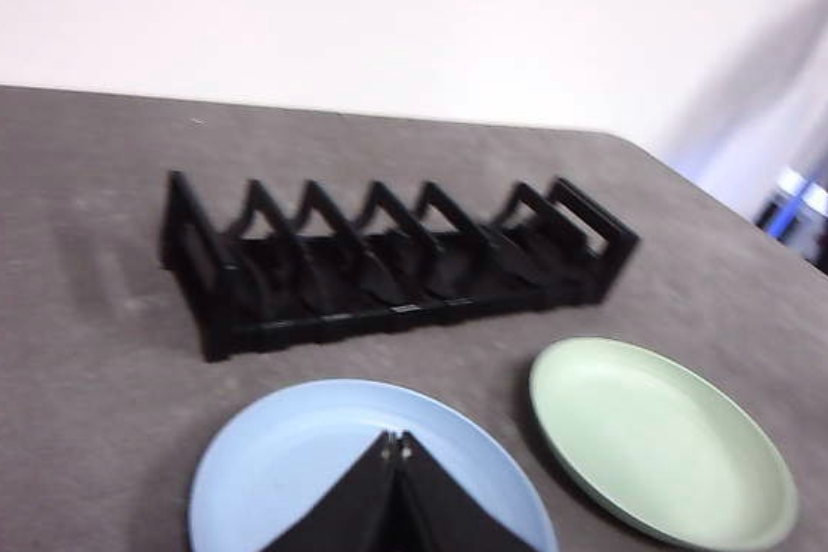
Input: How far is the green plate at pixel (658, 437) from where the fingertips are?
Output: ~443 mm.
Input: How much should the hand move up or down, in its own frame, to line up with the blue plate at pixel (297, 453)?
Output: 146 mm down.
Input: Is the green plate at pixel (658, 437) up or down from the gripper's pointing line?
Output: Down.
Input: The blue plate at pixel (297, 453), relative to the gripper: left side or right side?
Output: Left.
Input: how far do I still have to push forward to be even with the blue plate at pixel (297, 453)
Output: ~235 mm.
